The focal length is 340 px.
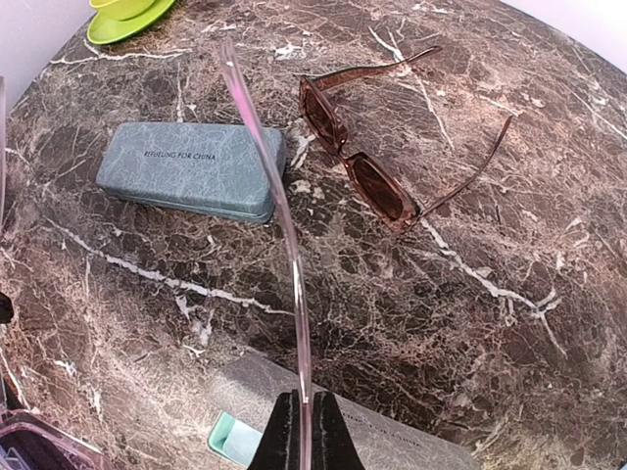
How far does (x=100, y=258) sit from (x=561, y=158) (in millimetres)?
436

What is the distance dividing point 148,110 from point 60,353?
10.14 inches

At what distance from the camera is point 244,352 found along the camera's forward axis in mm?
229

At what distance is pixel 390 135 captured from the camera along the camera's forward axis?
0.268 meters

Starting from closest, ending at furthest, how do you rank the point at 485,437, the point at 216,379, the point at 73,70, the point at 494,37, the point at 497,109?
the point at 216,379 → the point at 485,437 → the point at 497,109 → the point at 494,37 → the point at 73,70

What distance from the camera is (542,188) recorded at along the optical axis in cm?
24.0

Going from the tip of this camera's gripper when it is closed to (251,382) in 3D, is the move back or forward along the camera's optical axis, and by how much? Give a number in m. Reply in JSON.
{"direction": "forward", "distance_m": 0.057}

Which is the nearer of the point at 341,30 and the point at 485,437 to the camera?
the point at 485,437

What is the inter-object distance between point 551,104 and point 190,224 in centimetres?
36.9

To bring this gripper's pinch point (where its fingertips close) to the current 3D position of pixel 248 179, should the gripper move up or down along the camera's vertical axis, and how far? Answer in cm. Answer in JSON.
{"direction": "up", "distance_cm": 9.1}

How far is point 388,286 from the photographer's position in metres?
0.232

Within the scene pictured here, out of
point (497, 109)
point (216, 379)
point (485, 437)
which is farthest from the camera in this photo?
point (497, 109)

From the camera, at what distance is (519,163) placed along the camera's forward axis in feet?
0.817

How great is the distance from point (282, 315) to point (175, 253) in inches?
3.96

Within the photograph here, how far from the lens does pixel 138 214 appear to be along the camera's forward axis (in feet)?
0.892

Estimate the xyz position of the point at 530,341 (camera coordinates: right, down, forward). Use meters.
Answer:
(0.171, 0.080, 0.206)

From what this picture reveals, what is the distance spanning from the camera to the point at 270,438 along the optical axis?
0.069m

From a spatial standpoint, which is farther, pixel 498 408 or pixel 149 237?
pixel 149 237

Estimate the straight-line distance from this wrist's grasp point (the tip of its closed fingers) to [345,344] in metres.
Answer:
0.135

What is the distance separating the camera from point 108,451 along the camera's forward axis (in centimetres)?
21.2

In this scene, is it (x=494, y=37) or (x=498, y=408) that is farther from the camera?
(x=494, y=37)

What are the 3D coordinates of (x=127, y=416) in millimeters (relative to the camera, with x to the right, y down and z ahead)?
(-144, 147, 221)

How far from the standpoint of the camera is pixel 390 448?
0.134m

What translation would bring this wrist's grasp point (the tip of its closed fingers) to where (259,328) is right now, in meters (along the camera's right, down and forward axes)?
(-0.033, 0.014, 0.140)

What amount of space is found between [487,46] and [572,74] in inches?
4.51

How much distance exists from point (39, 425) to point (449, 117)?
1.602 feet

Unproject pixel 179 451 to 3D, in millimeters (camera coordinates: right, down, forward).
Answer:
(-96, 166, 209)
